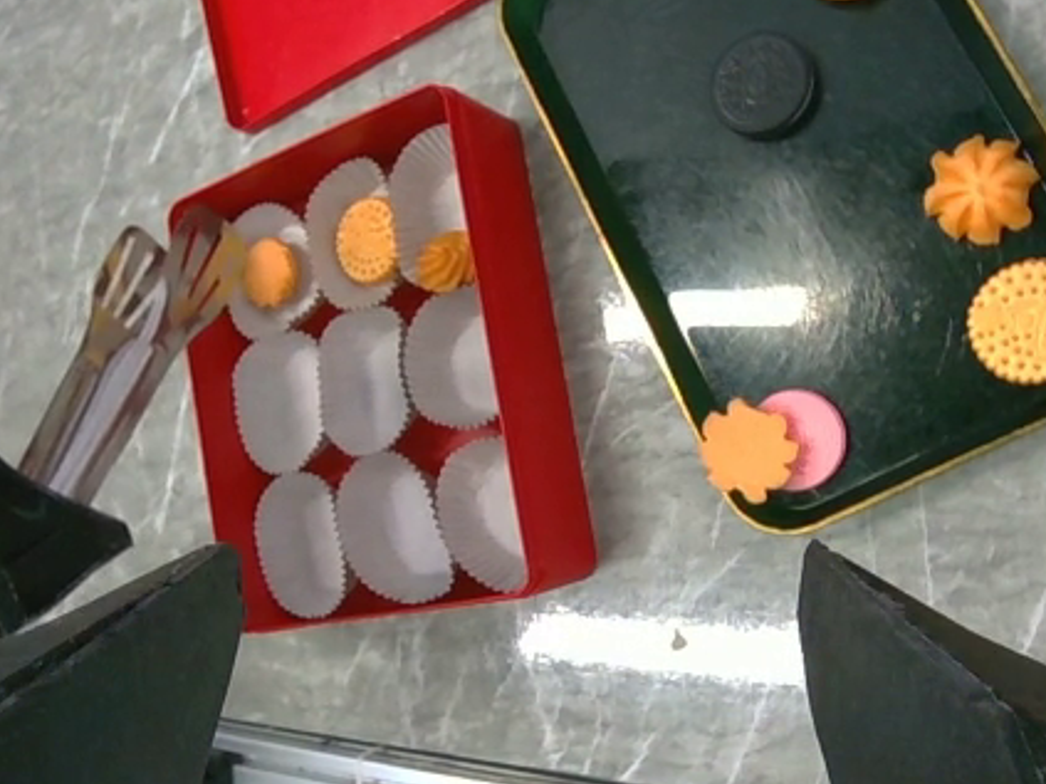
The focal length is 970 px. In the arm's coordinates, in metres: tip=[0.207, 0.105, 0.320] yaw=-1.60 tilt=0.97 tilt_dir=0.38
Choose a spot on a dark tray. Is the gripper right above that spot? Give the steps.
Dark tray: pixel (624, 8)
Spot straight below the gripper: (891, 485)
Gap right in the image ≈ -0.130 m
Gap up in the image ≈ 0.230 m
Image right, in the arm's axes = (cos(yaw), sin(yaw)) = (cos(-1.60), sin(-1.60)) = (-0.029, -1.000)
Image up, in the arm's axes = (-sin(yaw), cos(yaw)) = (1.000, -0.029)
Move = gap right × image right + gap up × image up = -0.130 × (-0.029, -1.000) + 0.230 × (1.000, -0.029) = (0.234, 0.123) m
Target = tip + move = (0.207, 0.105) + (0.234, 0.123) = (0.441, 0.228) m
Distance to move = √(0.234² + 0.123²) = 0.264 m
Lined up (within 0.02 m)? 0.264 ≥ 0.02, so no
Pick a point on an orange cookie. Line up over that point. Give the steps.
Orange cookie: pixel (1037, 312)
Spot straight below the gripper: (891, 485)
Gap right in the image ≈ 0.053 m
Gap up in the image ≈ 0.070 m
Image right, in the arm's axes = (cos(yaw), sin(yaw)) = (cos(-1.60), sin(-1.60)) = (-0.029, -1.000)
Image up, in the arm's axes = (-sin(yaw), cos(yaw)) = (1.000, -0.029)
Move = gap right × image right + gap up × image up = 0.053 × (-0.029, -1.000) + 0.070 × (1.000, -0.029) = (0.068, -0.055) m
Target = tip + move = (0.207, 0.105) + (0.068, -0.055) = (0.275, 0.050) m
Distance to move = √(0.068² + (-0.055)²) = 0.087 m
Already lined up (within 0.02 m)? 0.087 ≥ 0.02, so no
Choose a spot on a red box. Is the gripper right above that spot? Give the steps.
Red box: pixel (498, 206)
Spot straight below the gripper: (891, 485)
Gap right in the image ≈ -0.181 m
Gap up in the image ≈ 0.132 m
Image right, in the arm's axes = (cos(yaw), sin(yaw)) = (cos(-1.60), sin(-1.60)) = (-0.029, -1.000)
Image up, in the arm's axes = (-sin(yaw), cos(yaw)) = (1.000, -0.029)
Move = gap right × image right + gap up × image up = -0.181 × (-0.029, -1.000) + 0.132 × (1.000, -0.029) = (0.137, 0.177) m
Target = tip + move = (0.207, 0.105) + (0.137, 0.177) = (0.344, 0.282) m
Distance to move = √(0.137² + 0.177²) = 0.224 m
Lined up (within 0.02 m)? 0.224 ≥ 0.02, so no
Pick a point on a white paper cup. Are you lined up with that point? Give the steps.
White paper cup: pixel (399, 560)
Spot straight below the gripper: (891, 485)
Gap right in the image ≈ -0.266 m
Gap up in the image ≈ -0.050 m
Image right, in the arm's axes = (cos(yaw), sin(yaw)) = (cos(-1.60), sin(-1.60)) = (-0.029, -1.000)
Image up, in the arm's axes = (-sin(yaw), cos(yaw)) = (1.000, -0.029)
Move = gap right × image right + gap up × image up = -0.266 × (-0.029, -1.000) + (-0.050) × (1.000, -0.029) = (-0.042, 0.267) m
Target = tip + move = (0.207, 0.105) + (-0.042, 0.267) = (0.165, 0.372) m
Distance to move = √((-0.042)² + 0.267²) = 0.270 m
Lined up (within 0.02 m)? 0.270 ≥ 0.02, so no
